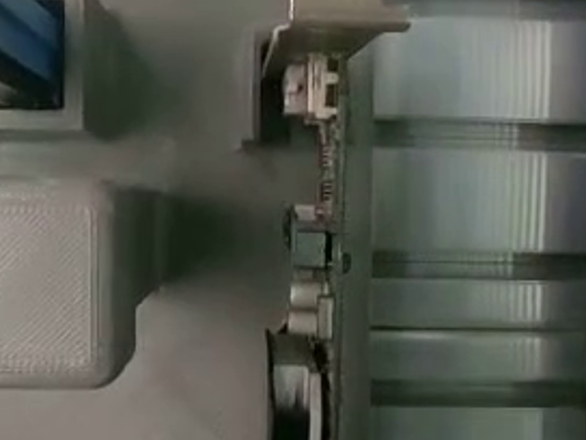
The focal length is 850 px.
distance from camera to the upright gpu at (309, 367)? -> about 18.1 cm
12 cm — is point (518, 421) closer than that to the camera? Answer yes or no. -> no
How much distance separates the camera from point (74, 55)? -> about 21.1 cm
Next: point (317, 328) or point (515, 298), which is closer to the camera? -> point (317, 328)
what is distance of point (479, 231) to the camera -> about 26.3 cm
Tell me the distance from the viewpoint to point (18, 162). -> about 24.7 cm
